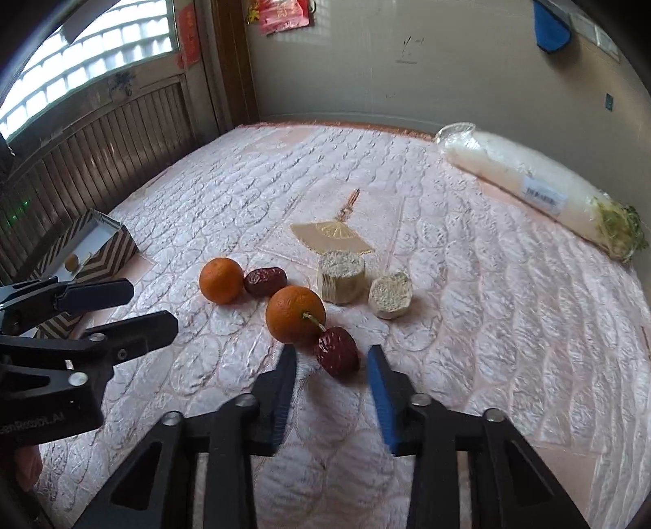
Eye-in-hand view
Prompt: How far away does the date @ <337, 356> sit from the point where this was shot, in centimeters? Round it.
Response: The depth is 12 centimeters.

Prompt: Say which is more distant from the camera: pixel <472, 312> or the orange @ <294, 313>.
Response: Pixel <472, 312> is farther.

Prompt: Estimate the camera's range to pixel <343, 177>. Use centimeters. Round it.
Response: I'd estimate 27 centimeters.

